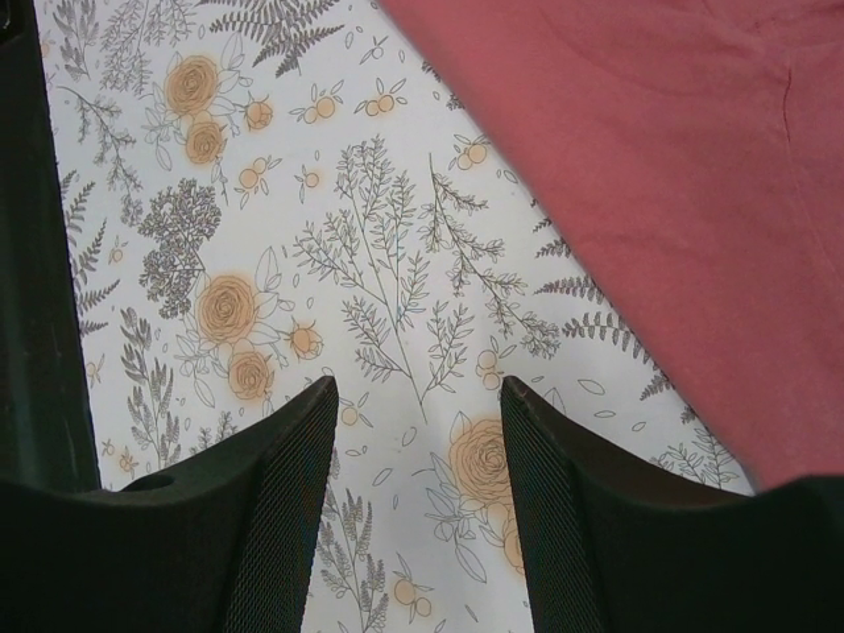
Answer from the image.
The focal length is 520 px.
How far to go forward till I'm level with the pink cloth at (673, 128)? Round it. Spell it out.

Five inches.

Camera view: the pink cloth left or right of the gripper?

Right.

